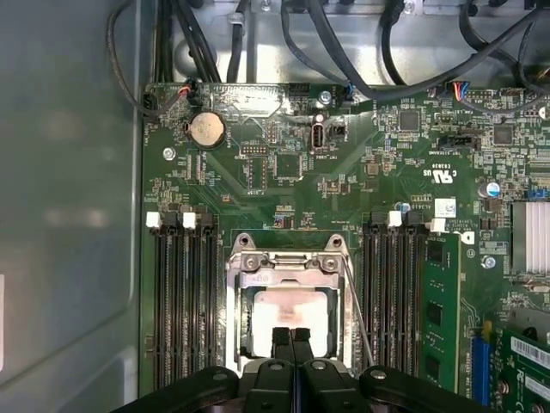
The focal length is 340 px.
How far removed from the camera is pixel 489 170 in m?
0.207

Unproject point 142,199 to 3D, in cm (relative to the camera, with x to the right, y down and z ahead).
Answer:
(-7.9, -0.7, 20.7)

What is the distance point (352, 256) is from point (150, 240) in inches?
4.81

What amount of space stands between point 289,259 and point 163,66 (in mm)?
148

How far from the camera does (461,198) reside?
0.678 feet

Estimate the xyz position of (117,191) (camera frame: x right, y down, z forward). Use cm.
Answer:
(-8.3, -1.0, 18.1)

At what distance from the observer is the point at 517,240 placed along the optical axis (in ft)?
0.658

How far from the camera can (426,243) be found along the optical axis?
0.195 meters

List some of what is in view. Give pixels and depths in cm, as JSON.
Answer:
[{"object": "cpu cover", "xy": [288, 266], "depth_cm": 20.0}, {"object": "motherboard", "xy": [259, 172], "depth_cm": 20.7}, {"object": "case wall", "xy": [70, 216], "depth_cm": 13.8}]

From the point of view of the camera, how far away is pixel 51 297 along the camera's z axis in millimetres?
127

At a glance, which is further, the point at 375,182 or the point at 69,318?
the point at 375,182

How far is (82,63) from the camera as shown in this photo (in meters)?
0.145

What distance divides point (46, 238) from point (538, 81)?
27.0cm

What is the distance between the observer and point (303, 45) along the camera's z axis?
0.729 ft

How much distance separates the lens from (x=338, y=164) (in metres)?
0.207

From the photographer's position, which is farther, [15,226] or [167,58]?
[167,58]

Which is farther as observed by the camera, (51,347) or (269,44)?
(269,44)
